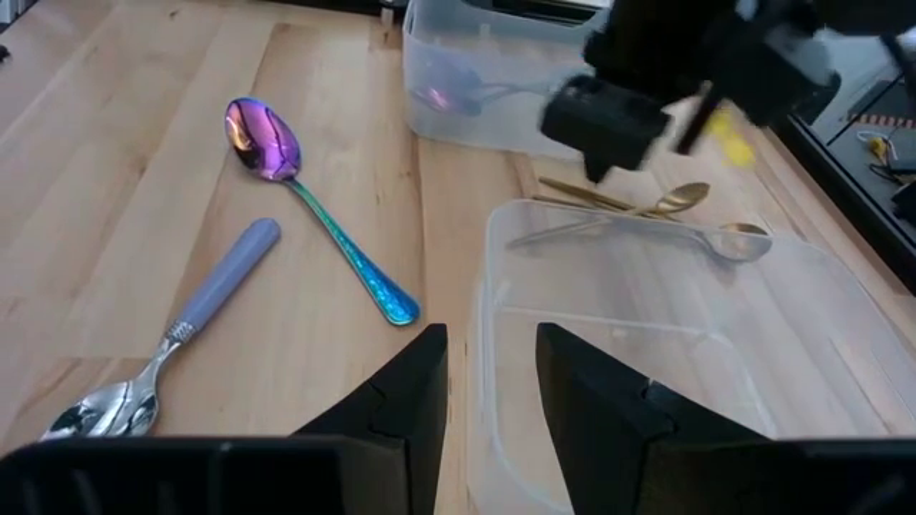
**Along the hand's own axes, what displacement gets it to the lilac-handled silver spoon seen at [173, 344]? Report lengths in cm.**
15.0 cm to the left, 6.3 cm down, 10.3 cm forward

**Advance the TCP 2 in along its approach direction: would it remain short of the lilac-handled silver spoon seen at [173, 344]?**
yep

